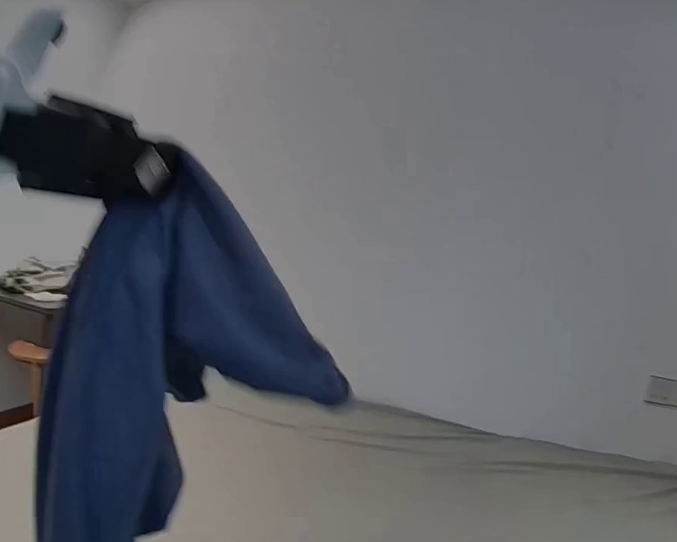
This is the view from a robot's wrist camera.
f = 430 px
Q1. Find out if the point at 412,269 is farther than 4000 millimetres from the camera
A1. no

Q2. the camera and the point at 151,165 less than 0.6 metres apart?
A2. yes

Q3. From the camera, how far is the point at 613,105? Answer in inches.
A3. about 48.1 inches

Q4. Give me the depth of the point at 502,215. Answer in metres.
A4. about 1.341 metres

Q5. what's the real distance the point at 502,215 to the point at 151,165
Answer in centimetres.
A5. about 125.9 centimetres

